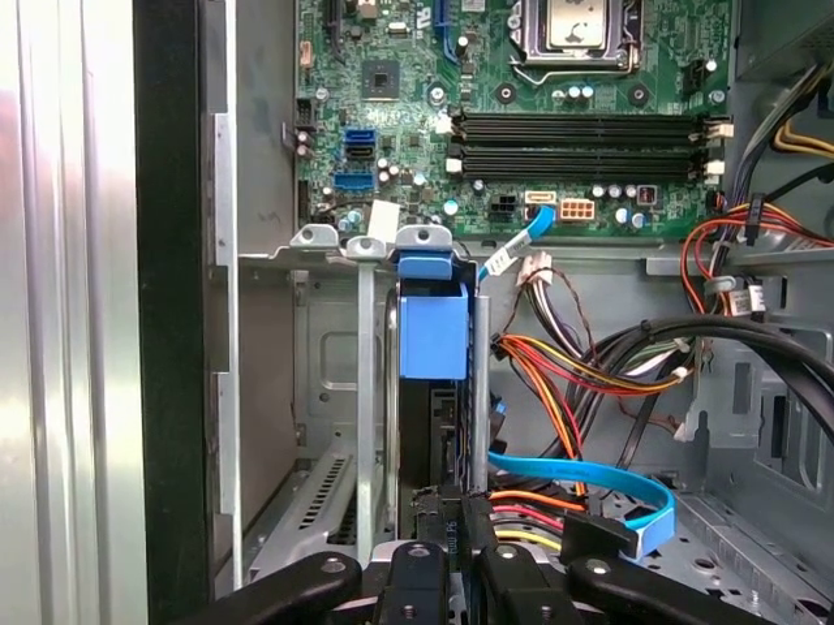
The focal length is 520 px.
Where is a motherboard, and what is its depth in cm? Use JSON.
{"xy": [471, 113], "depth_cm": 29.0}
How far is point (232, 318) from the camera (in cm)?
15.5
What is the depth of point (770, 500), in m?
0.253
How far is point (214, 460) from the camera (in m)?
0.155
